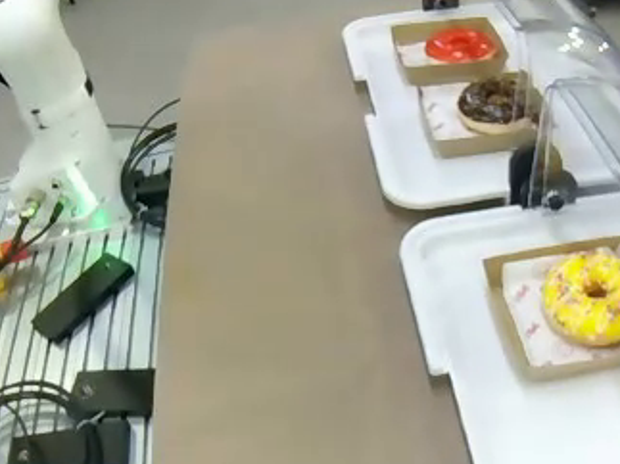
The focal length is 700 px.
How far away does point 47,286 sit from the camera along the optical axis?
965mm

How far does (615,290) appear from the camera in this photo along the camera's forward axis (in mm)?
553

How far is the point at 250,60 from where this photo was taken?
3.416 ft

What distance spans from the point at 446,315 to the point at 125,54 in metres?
2.90

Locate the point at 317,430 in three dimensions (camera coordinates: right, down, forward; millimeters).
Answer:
(5, 160, 545)

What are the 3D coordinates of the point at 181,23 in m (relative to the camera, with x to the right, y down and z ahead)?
(-0.641, -1.034, 3.304)

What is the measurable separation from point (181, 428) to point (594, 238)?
1.389 ft

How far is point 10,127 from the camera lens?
293.5 centimetres

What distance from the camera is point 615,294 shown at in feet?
1.79

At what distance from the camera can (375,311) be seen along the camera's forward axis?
0.63m

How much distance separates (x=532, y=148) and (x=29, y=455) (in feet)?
2.10

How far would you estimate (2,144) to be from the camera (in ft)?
9.28

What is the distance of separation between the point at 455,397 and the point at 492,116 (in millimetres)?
381

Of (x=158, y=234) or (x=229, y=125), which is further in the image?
(x=158, y=234)

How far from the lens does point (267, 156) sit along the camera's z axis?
0.84m

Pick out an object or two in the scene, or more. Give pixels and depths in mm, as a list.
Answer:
- yellow donut (596, 296): 574 mm

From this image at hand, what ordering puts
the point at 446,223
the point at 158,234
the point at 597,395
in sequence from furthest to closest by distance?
the point at 158,234, the point at 446,223, the point at 597,395
